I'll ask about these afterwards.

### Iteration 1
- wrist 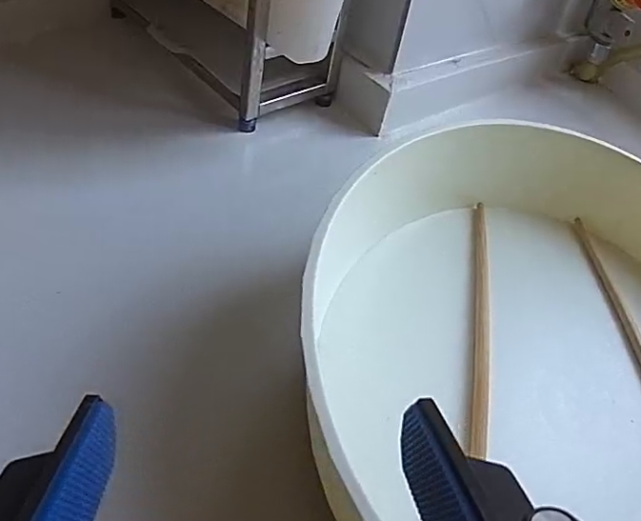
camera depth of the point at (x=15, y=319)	26 centimetres

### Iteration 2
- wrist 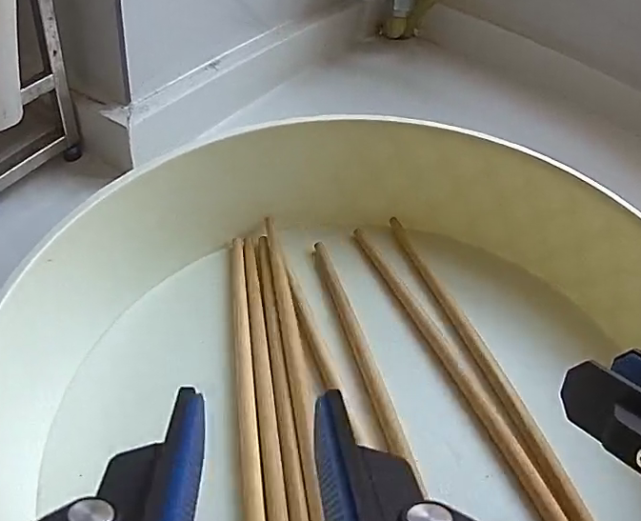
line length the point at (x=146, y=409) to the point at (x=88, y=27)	21 centimetres
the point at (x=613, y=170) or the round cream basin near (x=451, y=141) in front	The round cream basin near (x=451, y=141)

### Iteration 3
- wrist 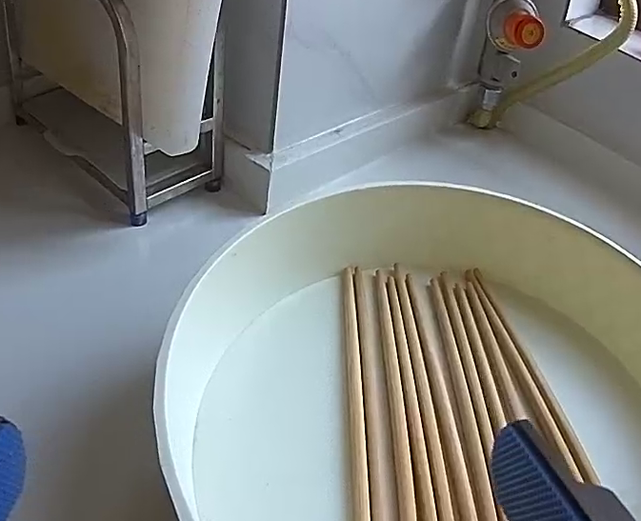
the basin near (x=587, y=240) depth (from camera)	33 centimetres
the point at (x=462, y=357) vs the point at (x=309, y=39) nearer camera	The point at (x=462, y=357)
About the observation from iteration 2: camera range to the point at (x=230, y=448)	20 centimetres
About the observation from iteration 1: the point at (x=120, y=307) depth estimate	28 centimetres
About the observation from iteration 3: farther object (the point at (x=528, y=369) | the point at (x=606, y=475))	The point at (x=528, y=369)
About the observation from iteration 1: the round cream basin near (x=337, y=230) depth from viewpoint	24 centimetres
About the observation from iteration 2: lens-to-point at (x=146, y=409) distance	21 centimetres
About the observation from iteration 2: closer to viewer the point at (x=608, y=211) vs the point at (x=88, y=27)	The point at (x=608, y=211)
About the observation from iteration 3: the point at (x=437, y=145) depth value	55 centimetres
